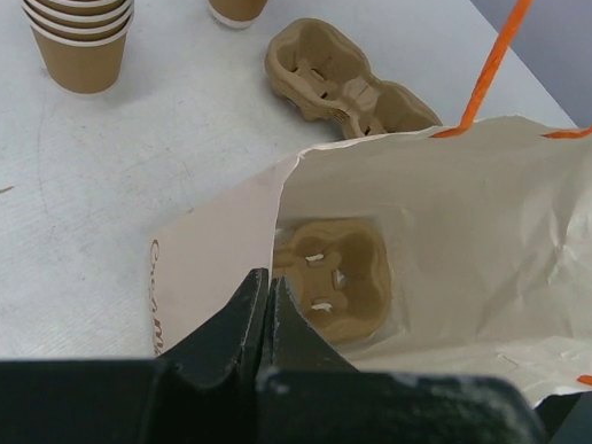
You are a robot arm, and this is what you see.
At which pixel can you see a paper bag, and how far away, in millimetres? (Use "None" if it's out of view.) (x=493, y=203), 298 mm
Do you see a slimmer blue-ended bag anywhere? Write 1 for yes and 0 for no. 0
